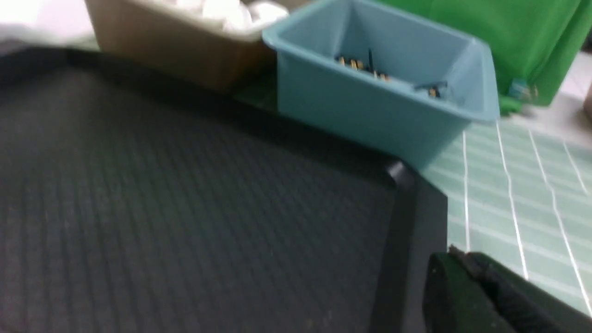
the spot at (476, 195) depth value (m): 0.406
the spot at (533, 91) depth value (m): 0.592
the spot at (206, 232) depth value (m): 0.284
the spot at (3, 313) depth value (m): 0.213
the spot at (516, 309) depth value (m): 0.094
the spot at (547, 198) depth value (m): 0.431
